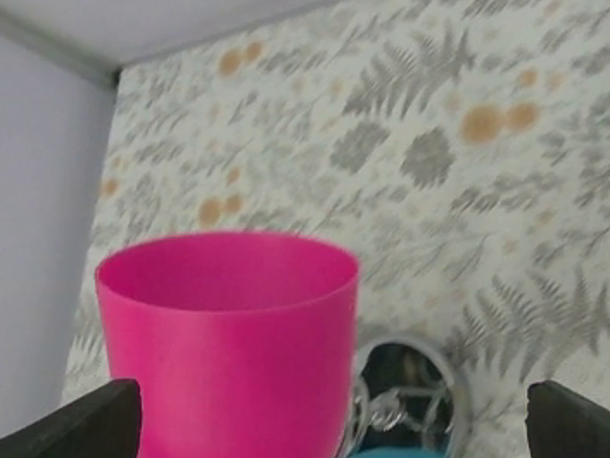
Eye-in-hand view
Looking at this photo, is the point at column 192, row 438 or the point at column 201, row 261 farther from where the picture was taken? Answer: the point at column 201, row 261
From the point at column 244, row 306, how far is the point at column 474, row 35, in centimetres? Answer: 52.5 centimeters
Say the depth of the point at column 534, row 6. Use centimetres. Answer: 64.8 centimeters
